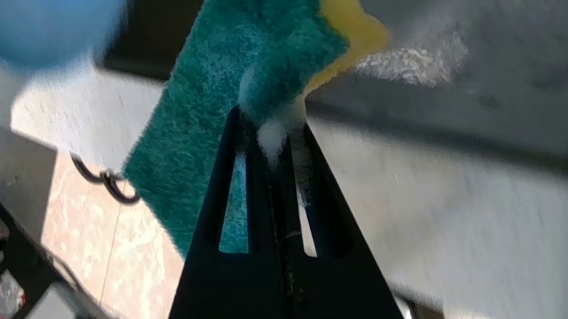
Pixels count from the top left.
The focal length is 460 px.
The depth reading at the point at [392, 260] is 34.4 centimeters.
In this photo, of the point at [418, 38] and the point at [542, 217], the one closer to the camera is the point at [542, 217].
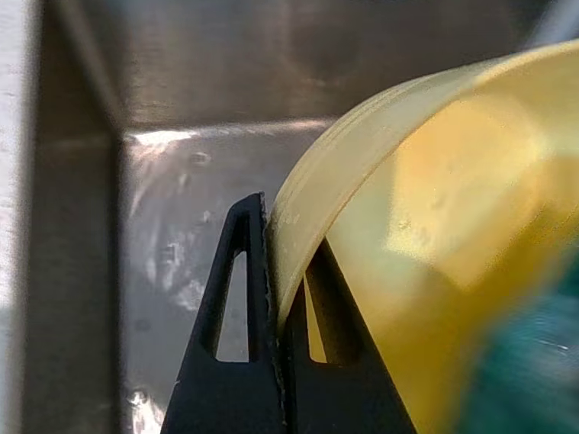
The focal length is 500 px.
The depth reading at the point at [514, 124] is 15.4 centimeters.
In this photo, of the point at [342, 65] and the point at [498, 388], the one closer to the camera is the point at [498, 388].
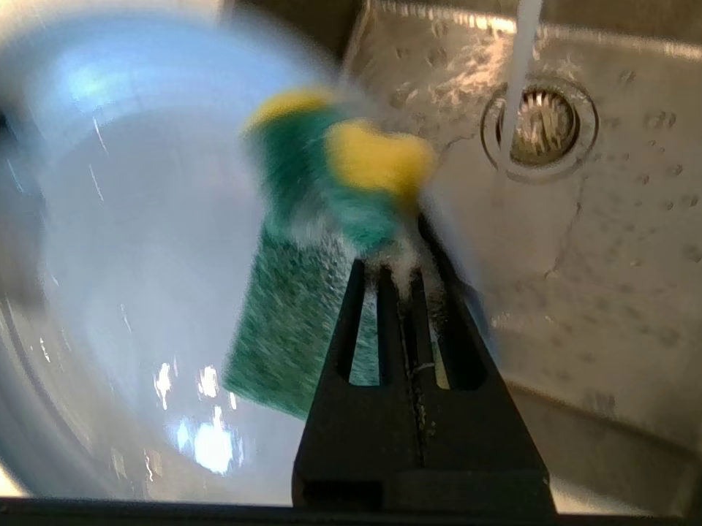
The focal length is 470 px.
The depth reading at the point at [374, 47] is 52.1 centimeters.
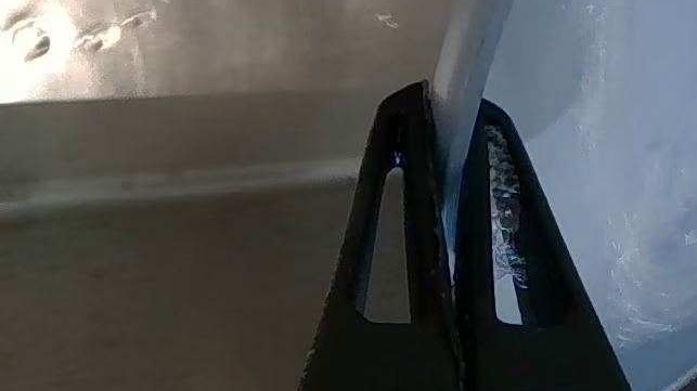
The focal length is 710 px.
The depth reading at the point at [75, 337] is 28.4 centimeters.
